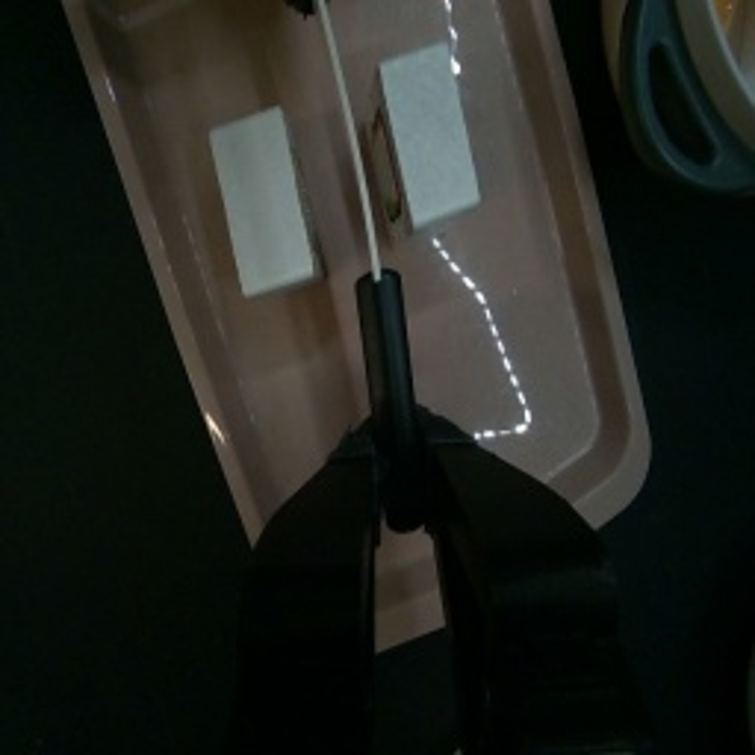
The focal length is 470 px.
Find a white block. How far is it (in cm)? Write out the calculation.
Position in the image: (255, 166)
Endpoints: (224, 211), (299, 194)
Size in the image = √((299 − 224)² + (211 − 194)²) = 77 px
Physical size ≈ 2.0 cm
Distance = focal length × physical size / size in the image = 470 × 2.0 / 77 = 12.2 cm
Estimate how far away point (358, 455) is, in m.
0.110
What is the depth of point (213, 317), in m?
0.158
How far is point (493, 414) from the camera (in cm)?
17.5
